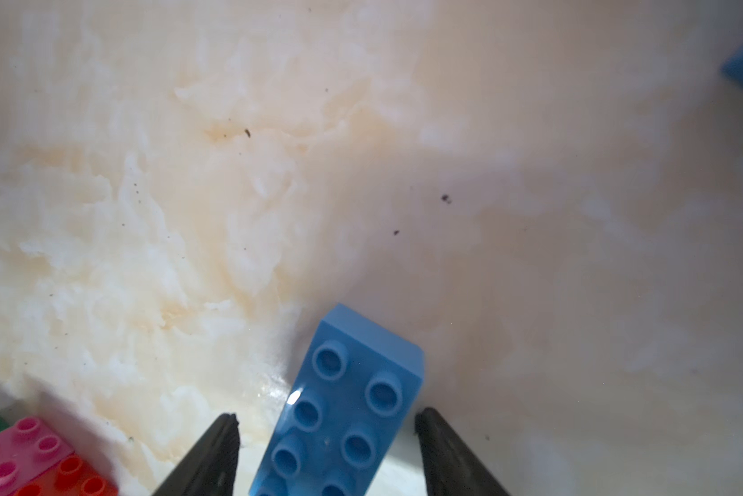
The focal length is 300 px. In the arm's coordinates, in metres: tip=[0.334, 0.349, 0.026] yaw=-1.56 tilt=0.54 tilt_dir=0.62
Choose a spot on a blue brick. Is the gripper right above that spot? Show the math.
Blue brick: pixel (337, 428)
Where the gripper would land: (331, 432)
Gap right in the image ≈ 0.005 m
Gap up in the image ≈ 0.007 m
Image right, in the arm's axes = (cos(yaw), sin(yaw)) = (cos(-1.56), sin(-1.56)) = (0.011, -1.000)
Image up, in the arm's axes = (-sin(yaw), cos(yaw)) = (1.000, 0.011)
Move = gap right · image right + gap up · image up = 0.005 · (0.011, -1.000) + 0.007 · (1.000, 0.011) = (0.007, -0.005) m
New position = tip + move = (0.334, 0.349) + (0.007, -0.005) = (0.341, 0.344) m
Length of the move = √(0.007² + (-0.005)²) = 0.009 m
Lined up (within 0.02 m)? 0.009 < 0.02, so yes
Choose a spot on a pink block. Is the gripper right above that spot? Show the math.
Pink block: pixel (15, 468)
Where the gripper would land: (331, 432)
Gap right in the image ≈ -0.143 m
Gap up in the image ≈ -0.037 m
Image right, in the arm's axes = (cos(yaw), sin(yaw)) = (cos(-1.56), sin(-1.56)) = (0.011, -1.000)
Image up, in the arm's axes = (-sin(yaw), cos(yaw)) = (1.000, 0.011)
Move = gap right · image right + gap up · image up = -0.143 · (0.011, -1.000) + (-0.037) · (1.000, 0.011) = (-0.039, 0.143) m
New position = tip + move = (0.334, 0.349) + (-0.039, 0.143) = (0.295, 0.492) m
Length of the move = √((-0.039)² + 0.143²) = 0.148 m
Lined up (within 0.02 m)? 0.148 ≥ 0.02, so no
